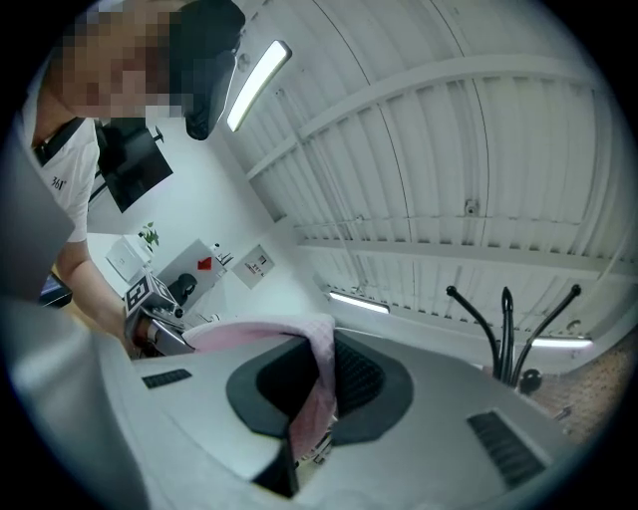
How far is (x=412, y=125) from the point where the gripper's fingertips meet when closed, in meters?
1.409

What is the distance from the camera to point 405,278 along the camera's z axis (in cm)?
196.9

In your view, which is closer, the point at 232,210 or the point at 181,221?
the point at 181,221

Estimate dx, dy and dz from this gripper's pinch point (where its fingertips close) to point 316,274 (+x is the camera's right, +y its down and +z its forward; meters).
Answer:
(-0.073, 0.459, 3.429)

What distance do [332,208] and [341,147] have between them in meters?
0.767

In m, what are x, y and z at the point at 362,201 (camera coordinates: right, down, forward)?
(0.471, -0.569, 1.586)

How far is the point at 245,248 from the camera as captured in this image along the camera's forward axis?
223.3 cm

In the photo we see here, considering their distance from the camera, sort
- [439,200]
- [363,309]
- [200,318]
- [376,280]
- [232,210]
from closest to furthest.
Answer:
[439,200] → [200,318] → [232,210] → [376,280] → [363,309]

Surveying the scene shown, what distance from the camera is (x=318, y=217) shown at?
2.212 meters

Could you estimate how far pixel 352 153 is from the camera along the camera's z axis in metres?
1.266

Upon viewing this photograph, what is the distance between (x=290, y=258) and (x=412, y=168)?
2.306 meters

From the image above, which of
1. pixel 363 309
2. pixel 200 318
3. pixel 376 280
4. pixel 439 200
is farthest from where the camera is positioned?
pixel 363 309

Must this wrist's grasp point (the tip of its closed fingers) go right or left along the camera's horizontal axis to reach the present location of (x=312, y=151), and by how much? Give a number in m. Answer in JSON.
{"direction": "left", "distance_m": 0.074}

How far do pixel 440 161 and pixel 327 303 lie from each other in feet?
12.451

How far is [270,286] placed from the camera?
8.219ft

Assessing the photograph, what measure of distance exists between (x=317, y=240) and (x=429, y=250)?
1.713m

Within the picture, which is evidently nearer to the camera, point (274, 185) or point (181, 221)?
point (181, 221)

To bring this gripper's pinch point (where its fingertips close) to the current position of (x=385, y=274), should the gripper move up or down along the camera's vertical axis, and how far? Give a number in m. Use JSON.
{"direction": "down", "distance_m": 0.277}

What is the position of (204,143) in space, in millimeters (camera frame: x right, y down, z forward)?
(-1775, -1686, 1672)

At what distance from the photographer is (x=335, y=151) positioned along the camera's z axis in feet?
4.411

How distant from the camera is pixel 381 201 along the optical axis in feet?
4.735

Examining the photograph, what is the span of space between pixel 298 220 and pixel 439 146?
2179 millimetres

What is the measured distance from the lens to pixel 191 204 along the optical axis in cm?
171.7

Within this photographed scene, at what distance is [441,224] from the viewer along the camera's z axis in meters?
1.193

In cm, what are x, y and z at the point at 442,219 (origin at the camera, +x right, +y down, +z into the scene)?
(113.3, -30.9, 115.2)

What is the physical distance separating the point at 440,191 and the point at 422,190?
15.5 centimetres

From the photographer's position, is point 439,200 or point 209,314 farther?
point 209,314
